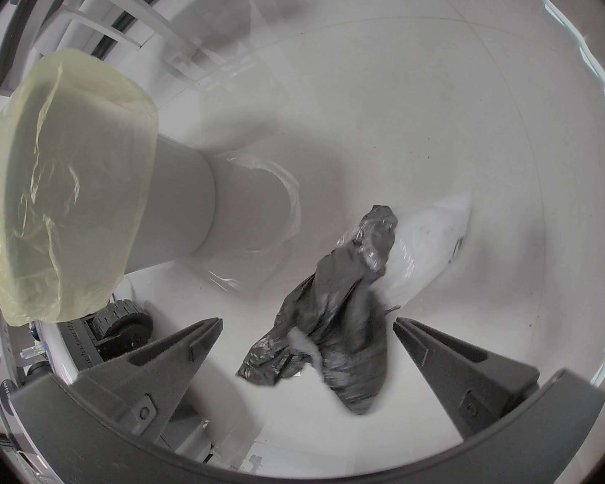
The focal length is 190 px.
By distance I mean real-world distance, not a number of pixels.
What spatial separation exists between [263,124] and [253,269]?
7.90 inches

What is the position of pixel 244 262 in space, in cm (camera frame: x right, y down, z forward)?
(-8.0, 2.9, 25.4)

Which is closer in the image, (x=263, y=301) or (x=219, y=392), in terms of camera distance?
(x=263, y=301)

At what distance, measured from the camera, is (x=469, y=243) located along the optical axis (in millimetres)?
173

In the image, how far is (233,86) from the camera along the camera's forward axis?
22.9 centimetres

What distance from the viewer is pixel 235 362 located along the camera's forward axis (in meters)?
0.285

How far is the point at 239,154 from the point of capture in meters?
0.238

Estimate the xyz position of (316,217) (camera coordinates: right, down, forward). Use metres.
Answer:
(0.016, -0.029, 0.220)

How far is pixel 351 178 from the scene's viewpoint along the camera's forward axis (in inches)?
8.00

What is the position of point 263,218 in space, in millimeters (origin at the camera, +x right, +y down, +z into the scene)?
(-51, -31, 238)

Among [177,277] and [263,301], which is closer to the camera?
[263,301]

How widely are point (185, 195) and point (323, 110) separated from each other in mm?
203

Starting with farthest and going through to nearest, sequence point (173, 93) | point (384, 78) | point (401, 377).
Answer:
point (173, 93), point (401, 377), point (384, 78)

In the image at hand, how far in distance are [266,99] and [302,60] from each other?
0.080 meters

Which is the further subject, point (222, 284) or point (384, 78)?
point (222, 284)

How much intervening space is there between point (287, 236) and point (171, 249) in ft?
0.506

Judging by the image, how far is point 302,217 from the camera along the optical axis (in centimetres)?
22.4

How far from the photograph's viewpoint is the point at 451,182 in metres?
0.172

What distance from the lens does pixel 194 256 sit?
0.922 ft

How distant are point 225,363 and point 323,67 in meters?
0.500

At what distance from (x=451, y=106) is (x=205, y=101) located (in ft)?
1.233

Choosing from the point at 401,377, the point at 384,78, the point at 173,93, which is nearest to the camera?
the point at 384,78

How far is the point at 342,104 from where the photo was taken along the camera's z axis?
19.3cm
